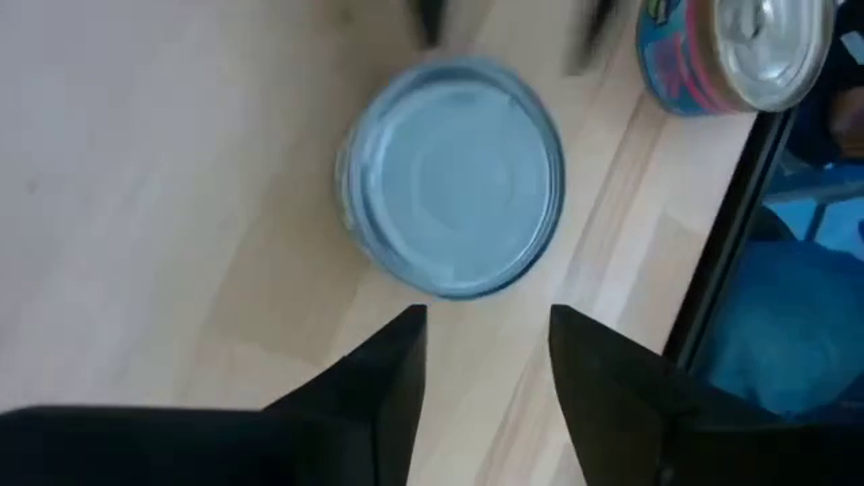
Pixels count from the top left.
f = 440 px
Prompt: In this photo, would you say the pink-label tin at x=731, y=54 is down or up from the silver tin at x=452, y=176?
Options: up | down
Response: up

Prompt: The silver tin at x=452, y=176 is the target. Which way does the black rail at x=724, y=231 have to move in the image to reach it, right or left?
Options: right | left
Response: left

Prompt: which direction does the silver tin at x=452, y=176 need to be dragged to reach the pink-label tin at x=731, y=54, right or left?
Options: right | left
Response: right

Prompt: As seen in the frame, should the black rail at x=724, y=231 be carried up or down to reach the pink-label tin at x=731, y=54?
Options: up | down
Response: up

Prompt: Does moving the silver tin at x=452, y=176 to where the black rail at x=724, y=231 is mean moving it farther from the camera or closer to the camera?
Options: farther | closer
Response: farther

